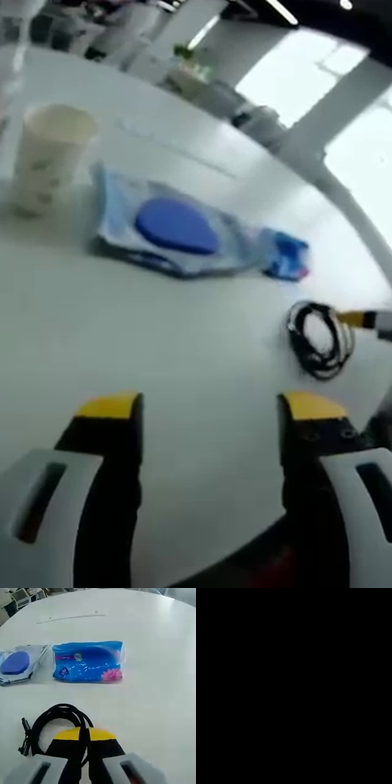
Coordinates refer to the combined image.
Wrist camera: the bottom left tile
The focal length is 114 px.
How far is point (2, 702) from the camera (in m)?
0.209
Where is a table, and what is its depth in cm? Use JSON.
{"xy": [179, 661], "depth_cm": 19.5}
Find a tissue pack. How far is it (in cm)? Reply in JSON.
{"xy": [87, 661], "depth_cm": 21.1}
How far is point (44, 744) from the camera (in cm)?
14.9
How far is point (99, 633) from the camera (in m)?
0.290
